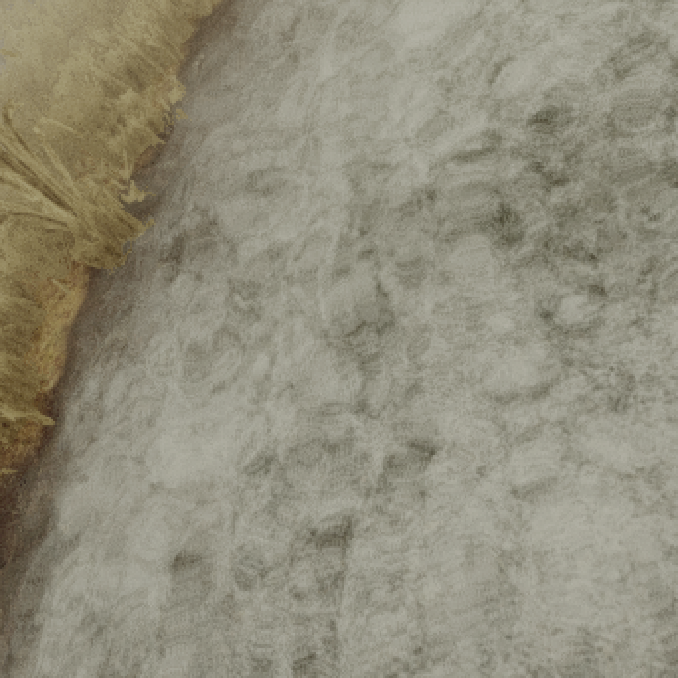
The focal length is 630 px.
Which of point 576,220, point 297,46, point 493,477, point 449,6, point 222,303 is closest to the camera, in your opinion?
point 493,477

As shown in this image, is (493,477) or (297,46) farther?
(297,46)

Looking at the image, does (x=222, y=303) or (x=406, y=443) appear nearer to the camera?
(x=406, y=443)

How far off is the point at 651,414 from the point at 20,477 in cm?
282

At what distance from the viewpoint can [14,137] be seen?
3277 mm

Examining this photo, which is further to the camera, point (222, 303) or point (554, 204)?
point (222, 303)

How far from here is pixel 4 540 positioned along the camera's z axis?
2883 mm

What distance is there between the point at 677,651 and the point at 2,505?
9.57 feet

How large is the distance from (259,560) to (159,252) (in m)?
1.98

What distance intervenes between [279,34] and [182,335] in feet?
7.08

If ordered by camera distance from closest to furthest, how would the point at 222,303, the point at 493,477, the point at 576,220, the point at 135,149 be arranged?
the point at 493,477 < the point at 576,220 < the point at 222,303 < the point at 135,149

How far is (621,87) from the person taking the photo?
252 cm

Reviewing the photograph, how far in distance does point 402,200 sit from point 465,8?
1.14m

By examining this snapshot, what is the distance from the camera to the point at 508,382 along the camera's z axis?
2138 millimetres

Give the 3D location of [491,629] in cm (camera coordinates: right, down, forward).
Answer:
(39, 79, 177)

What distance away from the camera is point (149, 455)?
9.03 ft

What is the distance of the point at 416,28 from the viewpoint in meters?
3.38

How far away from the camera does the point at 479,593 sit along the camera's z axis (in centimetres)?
183

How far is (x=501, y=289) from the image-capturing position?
91.8 inches

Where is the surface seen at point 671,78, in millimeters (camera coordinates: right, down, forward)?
(1092, -878, 2433)

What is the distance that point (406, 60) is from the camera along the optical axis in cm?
328

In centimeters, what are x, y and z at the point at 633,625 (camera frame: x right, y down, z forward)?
(69, 70, 165)

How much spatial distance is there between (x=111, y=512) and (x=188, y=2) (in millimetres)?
3789
